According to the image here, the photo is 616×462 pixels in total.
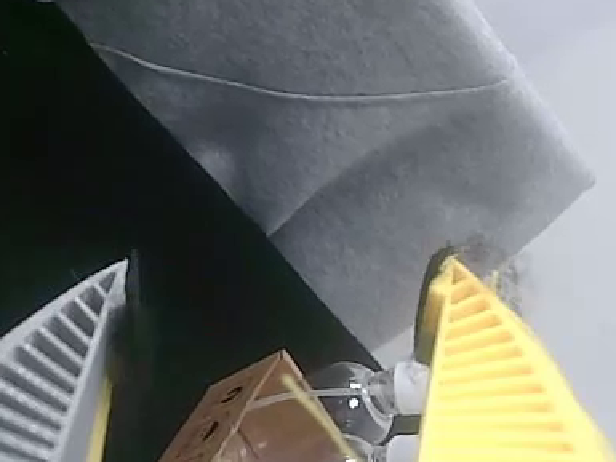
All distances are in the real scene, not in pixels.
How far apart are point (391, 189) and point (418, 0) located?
0.157m

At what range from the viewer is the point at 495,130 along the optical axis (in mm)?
449

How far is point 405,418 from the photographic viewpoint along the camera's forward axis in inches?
13.08

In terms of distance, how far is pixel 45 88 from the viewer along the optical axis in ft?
1.269

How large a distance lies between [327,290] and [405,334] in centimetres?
9.4

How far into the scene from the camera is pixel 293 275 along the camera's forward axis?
0.531m

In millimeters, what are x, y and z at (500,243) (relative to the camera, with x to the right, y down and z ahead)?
(137, 8, 547)

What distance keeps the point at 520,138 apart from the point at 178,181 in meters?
0.212

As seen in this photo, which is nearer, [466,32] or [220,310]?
[466,32]

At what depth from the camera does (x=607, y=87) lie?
41.08 inches

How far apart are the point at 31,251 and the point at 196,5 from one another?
166mm

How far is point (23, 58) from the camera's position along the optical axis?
15.04 inches

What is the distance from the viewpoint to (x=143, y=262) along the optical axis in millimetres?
392

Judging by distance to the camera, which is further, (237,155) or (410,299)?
(410,299)

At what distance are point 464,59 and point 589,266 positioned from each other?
61.4 centimetres

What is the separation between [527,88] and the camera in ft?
1.418

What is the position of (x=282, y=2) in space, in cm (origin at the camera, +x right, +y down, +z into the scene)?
(-1.3, -12.0, 37.7)

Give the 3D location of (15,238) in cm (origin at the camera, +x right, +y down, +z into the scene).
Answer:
(-13.3, 0.4, 32.2)

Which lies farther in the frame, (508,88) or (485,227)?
(485,227)

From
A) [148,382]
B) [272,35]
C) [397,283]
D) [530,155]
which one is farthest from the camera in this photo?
[397,283]

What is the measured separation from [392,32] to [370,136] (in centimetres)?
8.4

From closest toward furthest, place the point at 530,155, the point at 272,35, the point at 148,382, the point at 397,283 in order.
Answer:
the point at 148,382
the point at 272,35
the point at 530,155
the point at 397,283

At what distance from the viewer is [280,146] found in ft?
1.519
